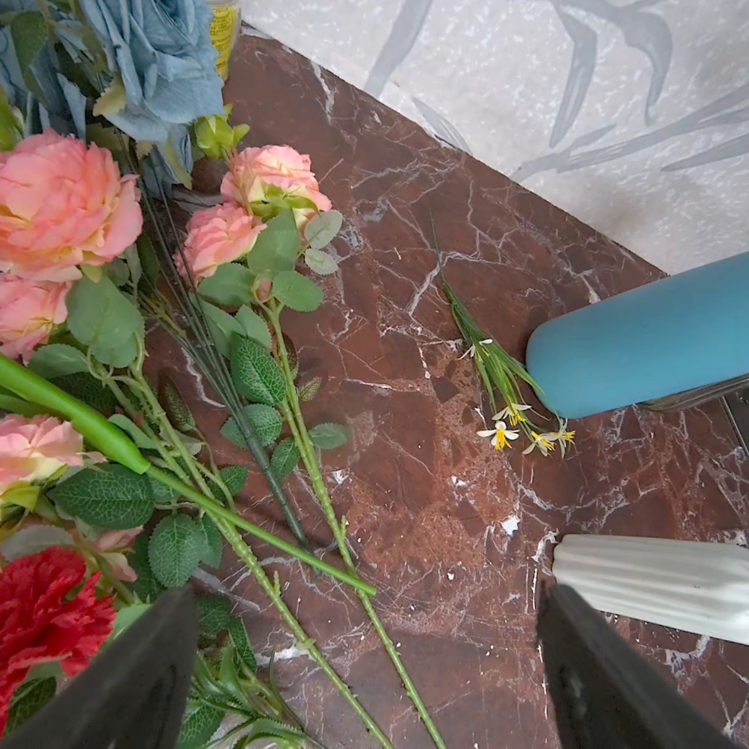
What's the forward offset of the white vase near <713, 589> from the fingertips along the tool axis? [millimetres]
approximately 127 millimetres
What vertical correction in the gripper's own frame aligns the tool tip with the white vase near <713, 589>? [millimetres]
163 millimetres down
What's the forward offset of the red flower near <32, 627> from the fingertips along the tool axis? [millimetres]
approximately 42 millimetres
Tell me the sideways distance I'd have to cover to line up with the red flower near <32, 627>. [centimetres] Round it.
13 centimetres left
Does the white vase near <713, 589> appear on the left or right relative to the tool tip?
right
